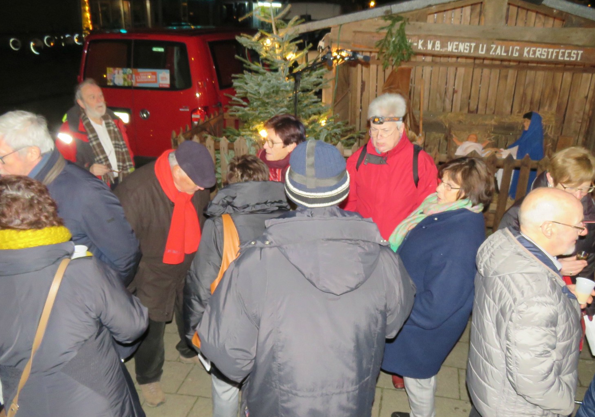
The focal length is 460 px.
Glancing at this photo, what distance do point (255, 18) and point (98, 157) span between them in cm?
2923

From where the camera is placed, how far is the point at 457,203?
8.34 ft

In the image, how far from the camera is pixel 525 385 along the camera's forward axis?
1.91 metres

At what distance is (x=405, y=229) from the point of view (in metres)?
3.00

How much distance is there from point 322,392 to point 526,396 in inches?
35.5

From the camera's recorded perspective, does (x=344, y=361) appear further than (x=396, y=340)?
No

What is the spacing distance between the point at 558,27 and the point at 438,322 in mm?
5901

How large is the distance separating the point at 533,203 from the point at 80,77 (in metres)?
7.06

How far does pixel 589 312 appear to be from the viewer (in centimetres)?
313

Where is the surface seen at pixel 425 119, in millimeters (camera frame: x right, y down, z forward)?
(2382, -1653, 8626)

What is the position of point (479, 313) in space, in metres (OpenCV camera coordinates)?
(0.87, 0.51, 2.16)

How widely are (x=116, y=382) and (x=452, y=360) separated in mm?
2936

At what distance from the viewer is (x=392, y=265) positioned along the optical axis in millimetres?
1932

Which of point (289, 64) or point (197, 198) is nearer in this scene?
point (197, 198)

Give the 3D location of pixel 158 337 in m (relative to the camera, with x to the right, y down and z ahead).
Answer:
(-1.04, 0.97, 3.48)

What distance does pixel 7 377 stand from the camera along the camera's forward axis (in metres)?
2.04

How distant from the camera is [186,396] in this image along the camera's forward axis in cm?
365

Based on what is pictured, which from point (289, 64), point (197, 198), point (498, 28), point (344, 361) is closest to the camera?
point (344, 361)

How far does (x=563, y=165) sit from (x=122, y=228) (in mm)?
2787

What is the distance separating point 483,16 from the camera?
712cm

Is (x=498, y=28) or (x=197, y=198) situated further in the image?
(x=498, y=28)

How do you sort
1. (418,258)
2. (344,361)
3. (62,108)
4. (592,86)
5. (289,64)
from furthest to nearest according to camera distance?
(62,108)
(592,86)
(289,64)
(418,258)
(344,361)

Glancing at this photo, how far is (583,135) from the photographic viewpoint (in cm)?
828
